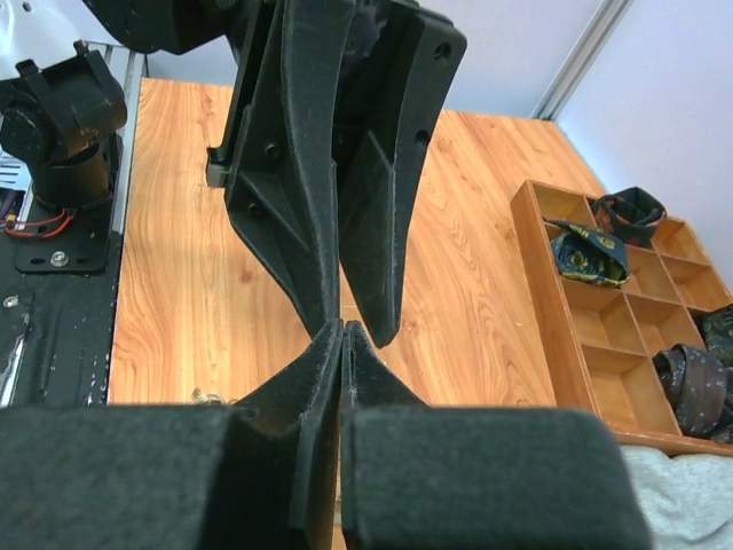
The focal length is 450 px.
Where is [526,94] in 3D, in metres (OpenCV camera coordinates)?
(0.314, -0.341, 0.852)

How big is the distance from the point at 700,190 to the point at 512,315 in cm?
36.7

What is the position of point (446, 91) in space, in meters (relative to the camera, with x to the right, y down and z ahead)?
(0.032, -0.070, 0.172)

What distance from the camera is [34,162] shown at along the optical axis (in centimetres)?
35.7

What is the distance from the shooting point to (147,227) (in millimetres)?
455

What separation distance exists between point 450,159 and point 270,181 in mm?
538

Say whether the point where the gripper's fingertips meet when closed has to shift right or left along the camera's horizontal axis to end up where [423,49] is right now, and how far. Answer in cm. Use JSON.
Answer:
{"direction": "right", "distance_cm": 2.8}

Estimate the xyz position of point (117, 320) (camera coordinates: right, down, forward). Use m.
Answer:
(-0.215, 0.042, 0.386)

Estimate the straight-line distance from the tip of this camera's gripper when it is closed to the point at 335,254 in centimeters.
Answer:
2.8

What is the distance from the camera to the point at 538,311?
514 millimetres

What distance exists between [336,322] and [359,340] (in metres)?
0.022

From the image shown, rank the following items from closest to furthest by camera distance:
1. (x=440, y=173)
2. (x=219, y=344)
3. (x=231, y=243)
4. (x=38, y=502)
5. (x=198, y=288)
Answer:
(x=38, y=502) < (x=219, y=344) < (x=198, y=288) < (x=231, y=243) < (x=440, y=173)

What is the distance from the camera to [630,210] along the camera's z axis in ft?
1.961

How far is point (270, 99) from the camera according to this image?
0.162m

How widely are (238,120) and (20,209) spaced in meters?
0.380

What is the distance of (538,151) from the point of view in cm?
76.2

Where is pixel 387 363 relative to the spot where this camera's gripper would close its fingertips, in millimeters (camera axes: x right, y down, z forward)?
(30, 69, 281)

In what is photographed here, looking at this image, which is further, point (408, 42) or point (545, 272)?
point (545, 272)

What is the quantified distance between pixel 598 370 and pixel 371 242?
40.9cm

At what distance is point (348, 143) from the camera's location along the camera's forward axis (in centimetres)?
18.6

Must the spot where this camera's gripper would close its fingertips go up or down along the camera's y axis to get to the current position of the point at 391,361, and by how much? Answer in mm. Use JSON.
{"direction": "down", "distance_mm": 67}

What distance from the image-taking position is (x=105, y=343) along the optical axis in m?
0.372

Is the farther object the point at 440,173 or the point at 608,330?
the point at 440,173

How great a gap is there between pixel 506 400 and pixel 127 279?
0.382 m

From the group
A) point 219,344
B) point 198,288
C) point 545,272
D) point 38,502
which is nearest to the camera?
point 38,502

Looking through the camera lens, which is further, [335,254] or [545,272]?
[545,272]

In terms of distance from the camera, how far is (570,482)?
0.099ft
